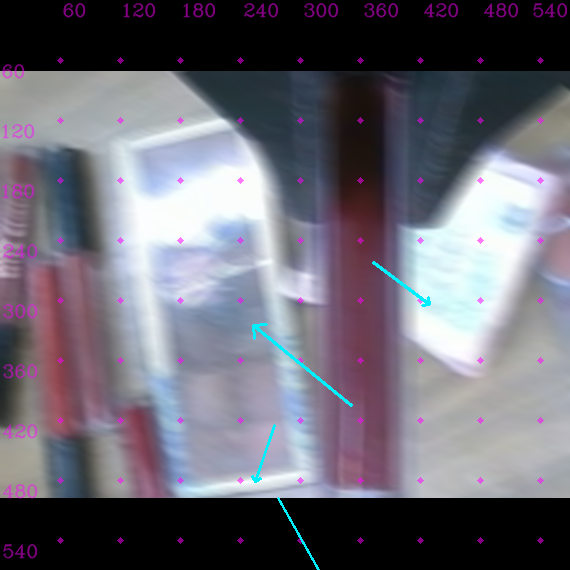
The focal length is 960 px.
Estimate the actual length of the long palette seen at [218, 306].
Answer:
12.9 centimetres, roughly.
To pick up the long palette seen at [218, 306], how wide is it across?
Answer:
That'd be about 5.1 centimetres.
